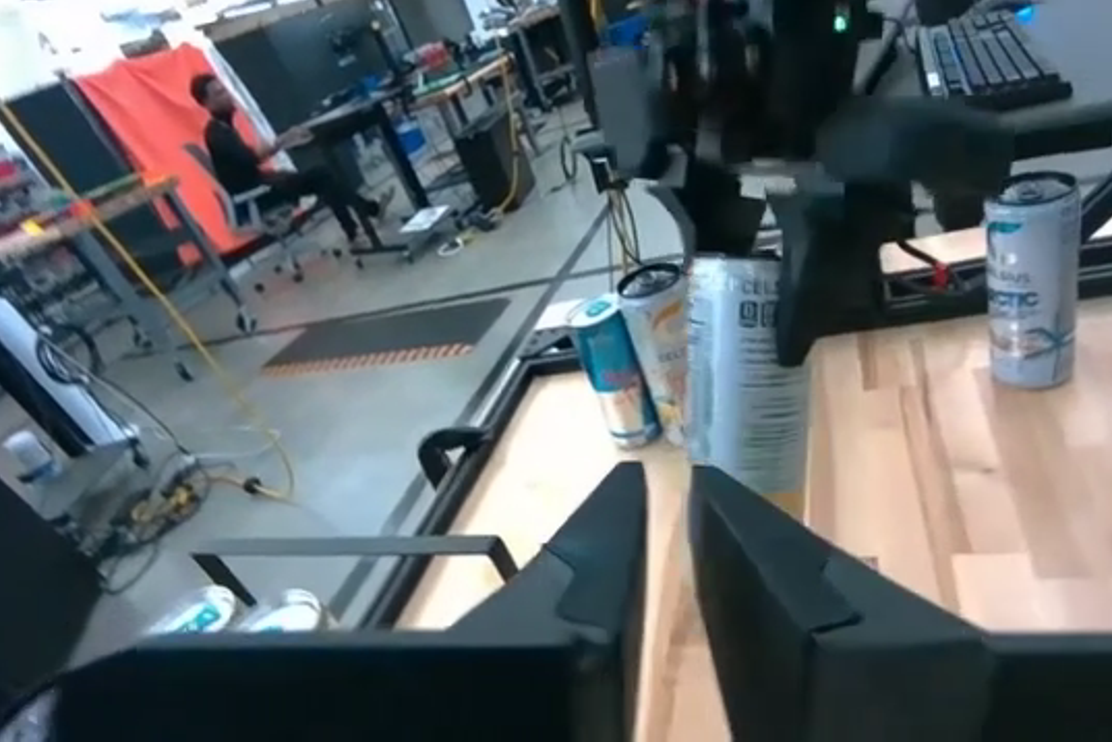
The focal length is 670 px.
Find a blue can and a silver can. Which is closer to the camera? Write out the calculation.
Blue can: pixel (607, 357), depth ≈ 56.6 cm
Silver can: pixel (746, 430), depth ≈ 29.8 cm
Comparison: 29.8 < 56.6
Closer: silver can
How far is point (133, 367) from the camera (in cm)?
414.3
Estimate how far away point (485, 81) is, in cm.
468.5
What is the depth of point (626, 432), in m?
0.61
